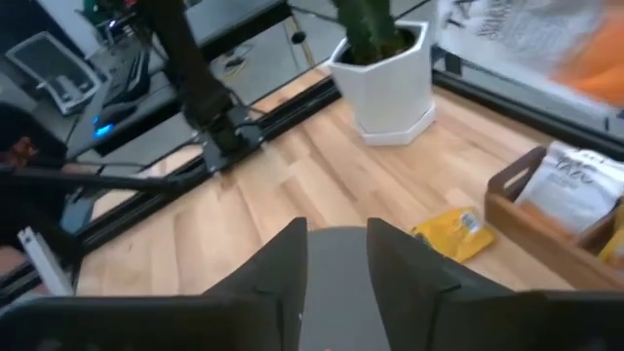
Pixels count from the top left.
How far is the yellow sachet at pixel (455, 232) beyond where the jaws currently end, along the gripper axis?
8.1 in in the pointing direction.
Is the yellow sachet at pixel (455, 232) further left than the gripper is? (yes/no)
no
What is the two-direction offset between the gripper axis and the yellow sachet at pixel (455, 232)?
It's 5.9 in right and 4.8 in down.
